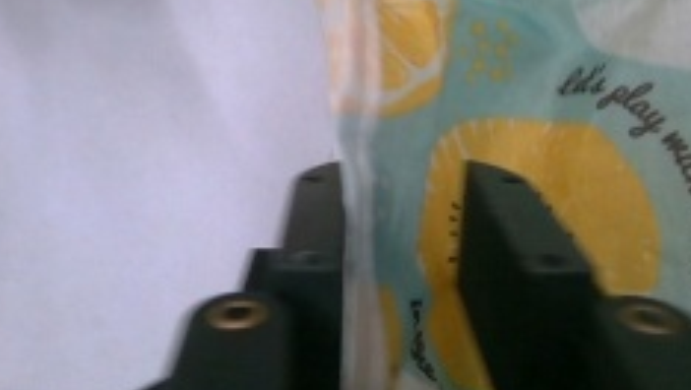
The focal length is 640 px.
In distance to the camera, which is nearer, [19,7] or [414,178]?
[414,178]

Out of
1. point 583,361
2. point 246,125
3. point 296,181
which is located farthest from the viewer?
point 246,125

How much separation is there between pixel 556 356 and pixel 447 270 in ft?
0.106

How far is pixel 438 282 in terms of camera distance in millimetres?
102

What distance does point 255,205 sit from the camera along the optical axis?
11.6 centimetres

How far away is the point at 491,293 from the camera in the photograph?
82 mm

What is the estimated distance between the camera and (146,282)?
0.111 metres

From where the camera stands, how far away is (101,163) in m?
0.127

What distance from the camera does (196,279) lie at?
11.0cm

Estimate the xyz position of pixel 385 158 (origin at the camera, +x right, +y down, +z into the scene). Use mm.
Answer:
(7, -7, 114)

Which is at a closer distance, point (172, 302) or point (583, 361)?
point (583, 361)

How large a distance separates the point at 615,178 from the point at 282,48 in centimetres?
7.3

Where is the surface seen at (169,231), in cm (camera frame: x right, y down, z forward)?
(-3.2, 0.7, 11.6)

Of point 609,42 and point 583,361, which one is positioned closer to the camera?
point 583,361

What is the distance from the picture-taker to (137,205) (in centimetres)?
12.0

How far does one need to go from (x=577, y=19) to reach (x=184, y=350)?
0.317 ft

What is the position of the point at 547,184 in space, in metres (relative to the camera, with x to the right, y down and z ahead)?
(0.033, -0.002, 0.106)

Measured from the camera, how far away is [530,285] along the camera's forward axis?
2.79 inches

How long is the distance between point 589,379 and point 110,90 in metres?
0.112

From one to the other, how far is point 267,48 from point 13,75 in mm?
58

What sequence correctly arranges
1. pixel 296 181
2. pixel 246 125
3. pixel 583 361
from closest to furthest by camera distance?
pixel 583 361
pixel 296 181
pixel 246 125

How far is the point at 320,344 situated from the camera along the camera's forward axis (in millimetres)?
73

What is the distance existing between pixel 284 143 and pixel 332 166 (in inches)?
0.98
